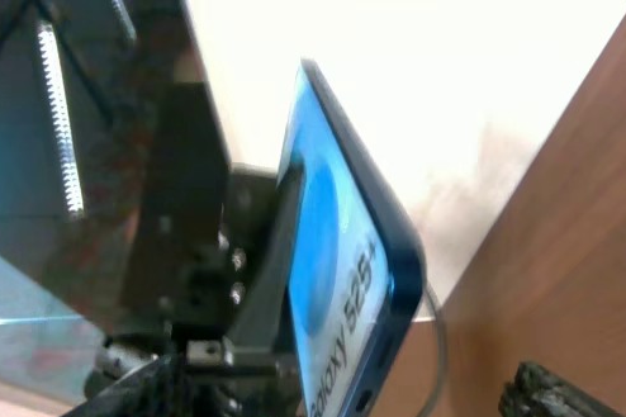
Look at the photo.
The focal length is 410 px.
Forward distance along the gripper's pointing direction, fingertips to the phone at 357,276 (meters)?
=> Around 0.014 m
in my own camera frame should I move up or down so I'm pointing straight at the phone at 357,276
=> Up
